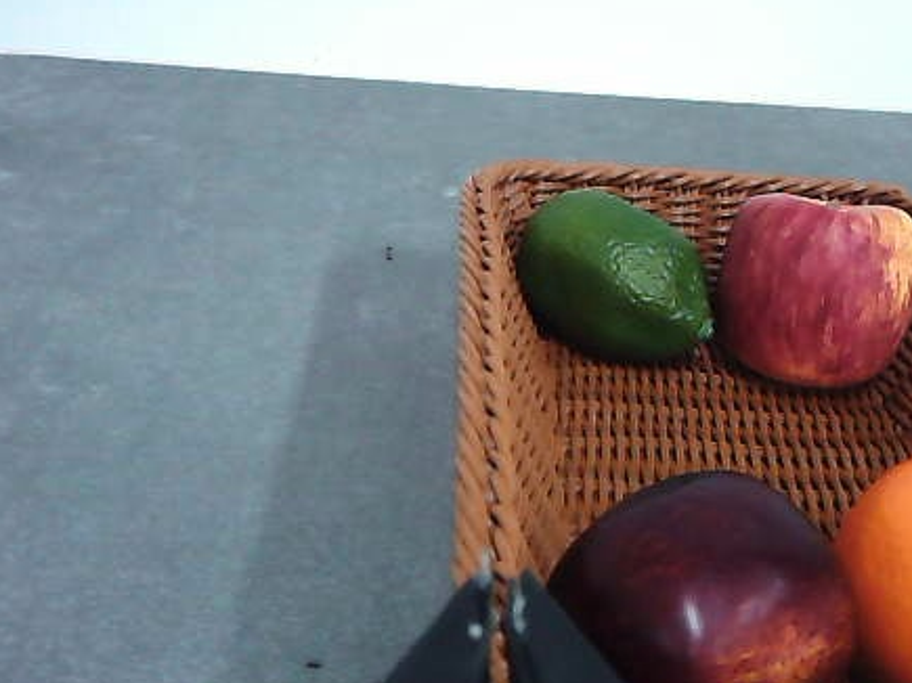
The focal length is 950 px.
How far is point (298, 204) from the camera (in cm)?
51.2
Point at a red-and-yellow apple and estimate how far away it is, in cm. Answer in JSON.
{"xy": [818, 290], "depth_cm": 33.1}
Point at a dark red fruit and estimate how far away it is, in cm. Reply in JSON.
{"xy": [711, 598], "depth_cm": 19.7}
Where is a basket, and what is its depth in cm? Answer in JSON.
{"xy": [504, 420], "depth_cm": 24.6}
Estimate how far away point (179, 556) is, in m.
0.29
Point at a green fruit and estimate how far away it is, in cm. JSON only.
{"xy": [613, 275], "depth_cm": 34.7}
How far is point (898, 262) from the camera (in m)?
0.34
